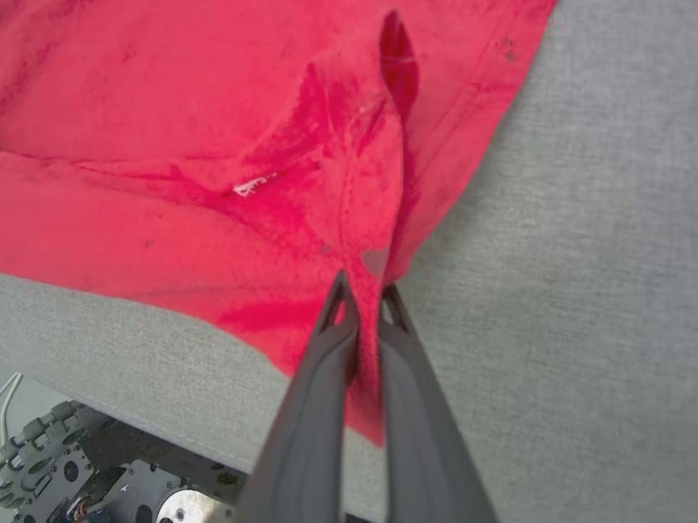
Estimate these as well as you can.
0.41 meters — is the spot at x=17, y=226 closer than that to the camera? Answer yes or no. Yes
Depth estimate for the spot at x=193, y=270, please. Depth: 0.164 meters.
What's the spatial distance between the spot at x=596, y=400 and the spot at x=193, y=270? Approximately 0.175 meters.
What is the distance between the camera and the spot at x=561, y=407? The depth is 0.135 meters.
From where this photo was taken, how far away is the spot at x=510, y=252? Roughly 0.141 meters.
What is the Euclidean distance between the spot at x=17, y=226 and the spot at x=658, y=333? Somewhere around 0.301 meters.
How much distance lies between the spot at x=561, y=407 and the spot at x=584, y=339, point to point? Roughly 0.028 meters.
